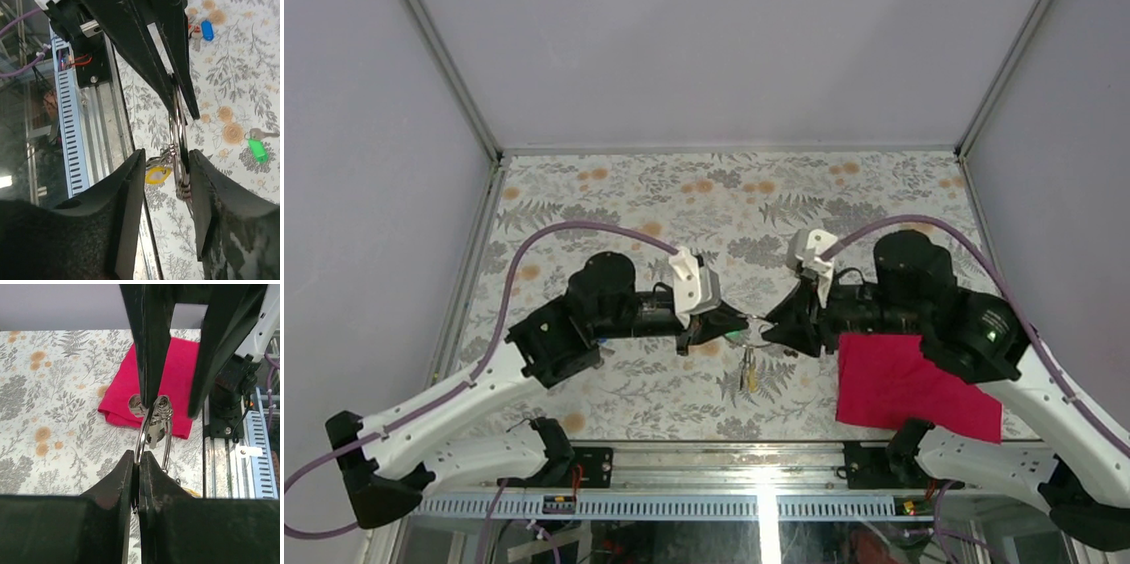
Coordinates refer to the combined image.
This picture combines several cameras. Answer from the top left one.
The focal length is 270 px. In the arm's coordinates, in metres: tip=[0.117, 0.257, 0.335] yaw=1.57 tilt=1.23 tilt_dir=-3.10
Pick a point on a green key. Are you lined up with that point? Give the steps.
Green key: at (256, 150)
Going straight down, the gripper lands at: (170, 159)
Gap right in the picture ≈ 0.123 m
Gap up in the picture ≈ 0.080 m
Picture right, in the arm's axes = (cos(yaw), sin(yaw)) = (cos(1.57), sin(1.57)) = (0.001, 1.000)
Picture up, in the arm's axes = (-sin(yaw), cos(yaw)) = (-1.000, 0.001)
Move = gap right × picture right + gap up × picture up = 0.123 × (0.001, 1.000) + 0.080 × (-1.000, 0.001) = (-0.080, 0.123) m
Goal = tip + move = (0.117, 0.257) + (-0.080, 0.123) = (0.037, 0.380) m
Distance to move = √((-0.080)² + 0.123²) = 0.147 m
Lined up (within 0.02 m)? 0.147 ≥ 0.02, so no
